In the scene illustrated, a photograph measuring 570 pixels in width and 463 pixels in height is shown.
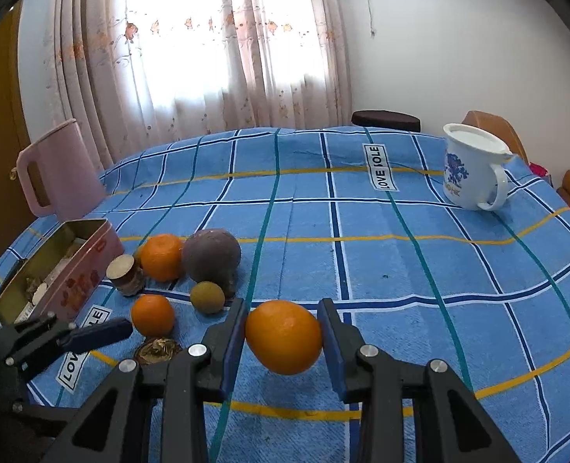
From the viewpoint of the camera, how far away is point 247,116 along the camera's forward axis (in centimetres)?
133.5

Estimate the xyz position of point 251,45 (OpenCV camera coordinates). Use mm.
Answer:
(-204, -1185, 1164)

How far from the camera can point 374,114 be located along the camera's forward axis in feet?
5.863

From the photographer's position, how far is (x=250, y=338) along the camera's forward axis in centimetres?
10.4

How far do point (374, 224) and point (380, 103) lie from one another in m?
2.368

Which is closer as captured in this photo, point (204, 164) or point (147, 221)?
point (147, 221)

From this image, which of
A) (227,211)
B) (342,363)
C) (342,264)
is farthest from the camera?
(227,211)

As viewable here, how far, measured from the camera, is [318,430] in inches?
3.79

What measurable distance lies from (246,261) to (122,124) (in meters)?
1.081

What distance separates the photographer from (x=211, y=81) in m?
1.135

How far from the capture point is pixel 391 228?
23.3cm

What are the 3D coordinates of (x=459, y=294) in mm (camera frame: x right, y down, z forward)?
(143, 49, 152)

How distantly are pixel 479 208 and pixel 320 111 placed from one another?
194.7 centimetres

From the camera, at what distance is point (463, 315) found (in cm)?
13.5

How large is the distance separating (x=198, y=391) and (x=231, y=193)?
0.983 feet

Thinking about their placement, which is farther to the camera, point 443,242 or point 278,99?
point 278,99

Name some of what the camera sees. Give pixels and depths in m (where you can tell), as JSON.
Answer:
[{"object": "white mug", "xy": [472, 171], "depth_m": 0.221}, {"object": "pink jug", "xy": [57, 178]}]

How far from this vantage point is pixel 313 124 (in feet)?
6.316
